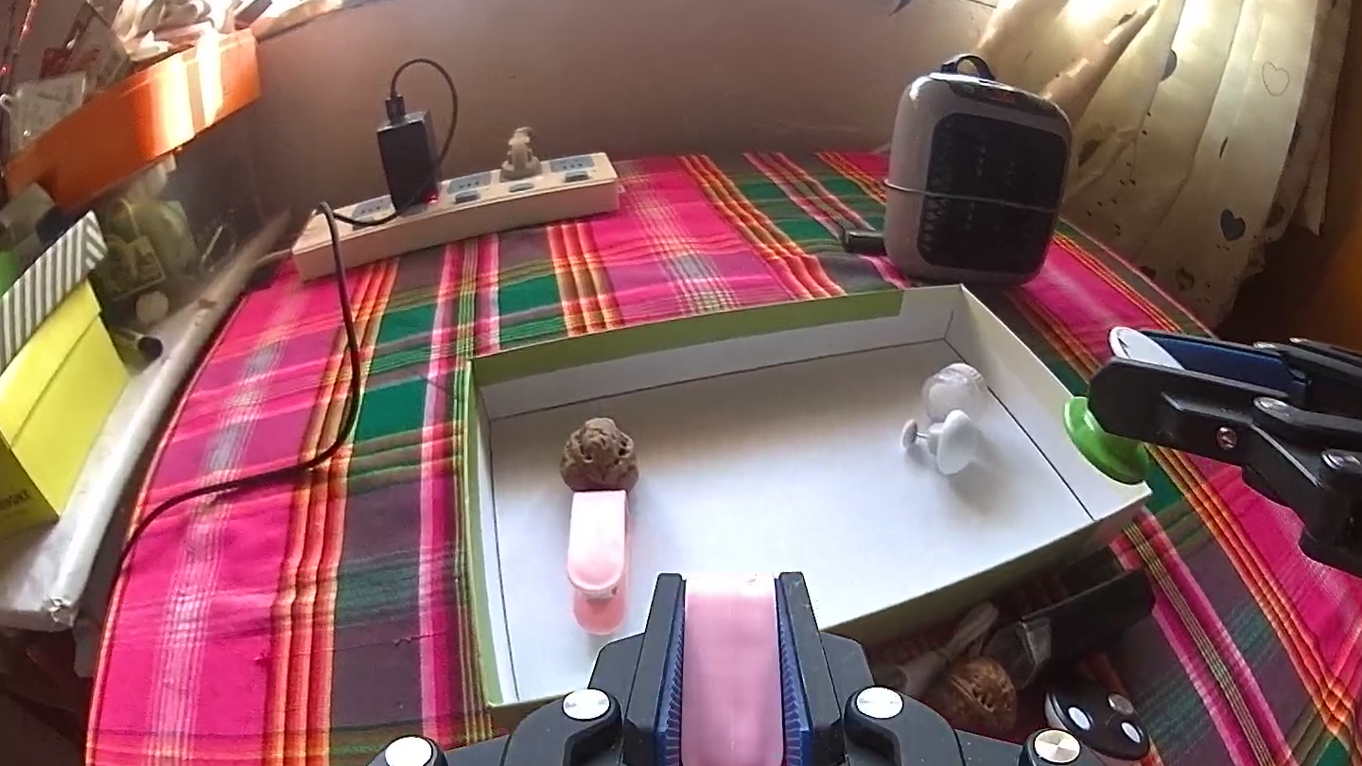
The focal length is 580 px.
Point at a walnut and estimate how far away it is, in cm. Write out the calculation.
Location: (598, 459)
Edge pixels: (562, 456), (635, 452)
Span in pixels = sqrt((635 - 562)^2 + (456 - 452)^2) = 73 px
Actual span: about 2.6 cm
Depth = focal length * actual span / span in pixels = 580 * 2.6 / 73 = 20.7 cm
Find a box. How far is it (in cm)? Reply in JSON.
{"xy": [766, 420], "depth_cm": 24.8}
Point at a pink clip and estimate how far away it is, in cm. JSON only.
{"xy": [598, 514], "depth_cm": 18.3}
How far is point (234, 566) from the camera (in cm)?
17.7
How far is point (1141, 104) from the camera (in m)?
0.464
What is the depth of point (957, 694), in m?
0.146
